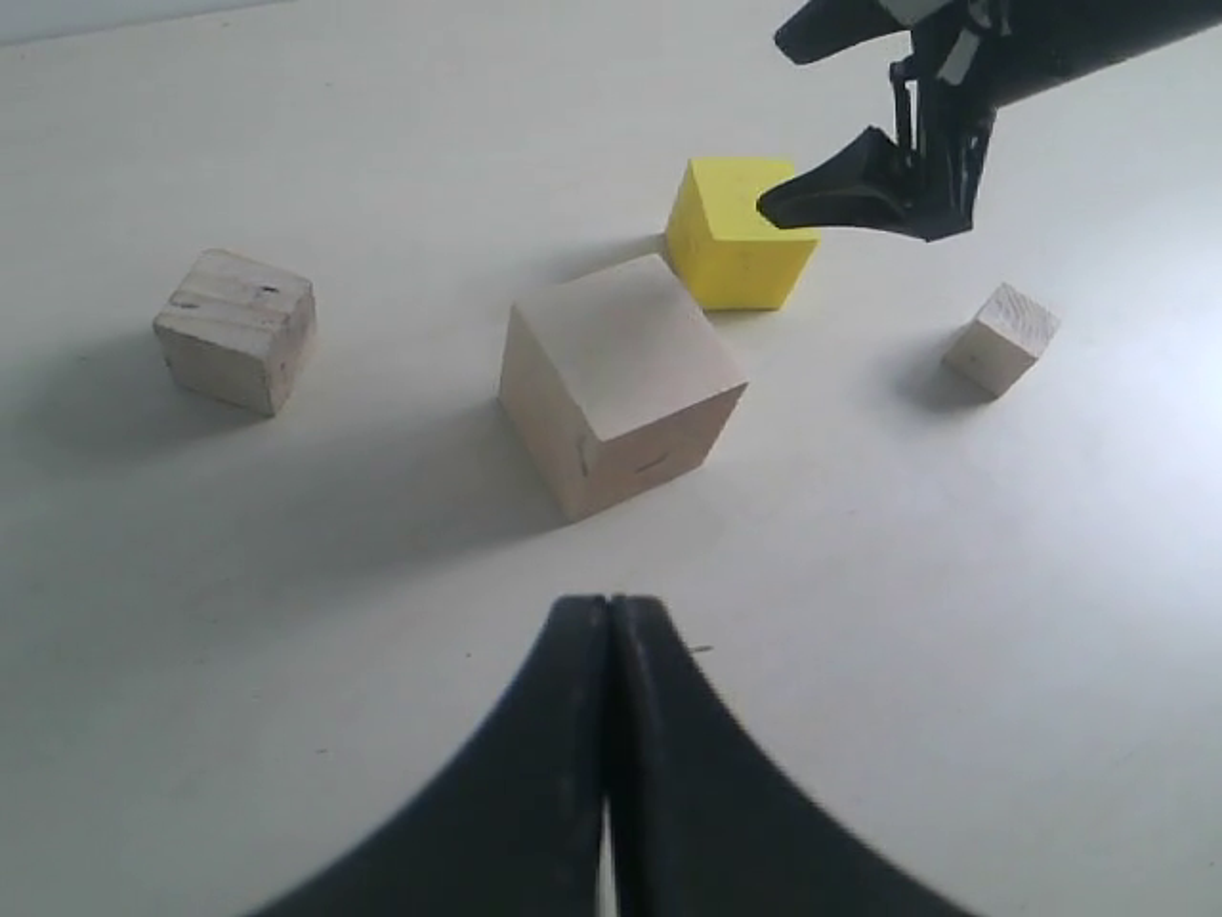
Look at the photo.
- A bar sliding in from the right side of the image would reach which one last, the yellow cube at (736, 262) or the smallest cube at (1003, 342)?
= the yellow cube
- Someone behind the camera is looking at the large pale wooden cube at (621, 383). Which way should they turn their head to see the smallest cube at (1003, 342), right or left?
= right
- If the ratio of the length of the large pale wooden cube at (621, 383) to the length of the smallest cube at (1003, 342) were reported as less than 1, would that be an error?
= yes
